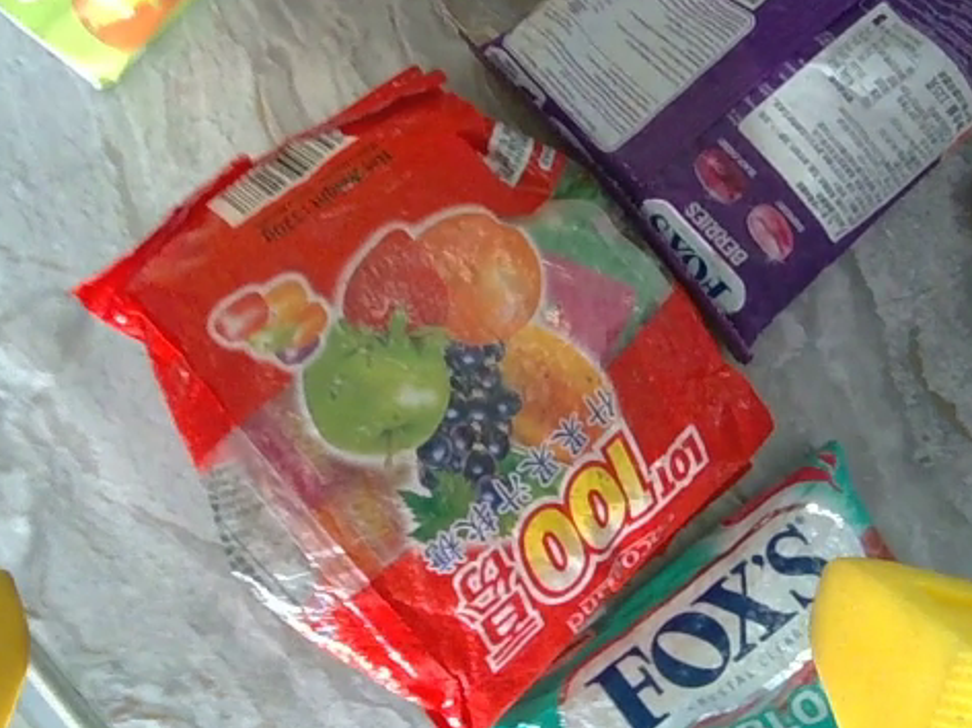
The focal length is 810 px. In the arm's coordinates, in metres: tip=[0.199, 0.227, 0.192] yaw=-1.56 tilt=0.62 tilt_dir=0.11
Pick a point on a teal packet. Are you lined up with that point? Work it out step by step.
Teal packet: pixel (689, 689)
Spot straight below the gripper: (450, 518)
Error right in the picture: about 0.061 m
Error up in the picture: about -0.050 m
Picture right, in the arm's axes = (cos(yaw), sin(yaw)) = (cos(-1.56), sin(-1.56)) = (0.011, -1.000)
Picture up, in the arm's axes = (-sin(yaw), cos(yaw)) = (1.000, 0.011)
Move = error right * picture right + error up * picture up = 0.061 * (0.011, -1.000) + (-0.050) * (1.000, 0.011) = (-0.049, -0.062) m
Target = tip + move = (0.199, 0.227) + (-0.049, -0.062) = (0.150, 0.165) m
Length of the move = sqrt((-0.049)^2 + (-0.062)^2) = 0.079 m
Lined up (within 0.02 m)? 0.079 >= 0.02, so no
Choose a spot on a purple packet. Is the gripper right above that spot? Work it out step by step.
Purple packet: pixel (781, 50)
Spot straight below the gripper: (450, 518)
Error right in the picture: about 0.105 m
Error up in the picture: about 0.134 m
Picture right, in the arm's axes = (cos(yaw), sin(yaw)) = (cos(-1.56), sin(-1.56)) = (0.011, -1.000)
Picture up, in the arm's axes = (-sin(yaw), cos(yaw)) = (1.000, 0.011)
Move = error right * picture right + error up * picture up = 0.105 * (0.011, -1.000) + 0.134 * (1.000, 0.011) = (0.135, -0.104) m
Target = tip + move = (0.199, 0.227) + (0.135, -0.104) = (0.334, 0.123) m
Length of the move = sqrt(0.135^2 + (-0.104)^2) = 0.170 m
Lined up (within 0.02 m)? 0.170 >= 0.02, so no
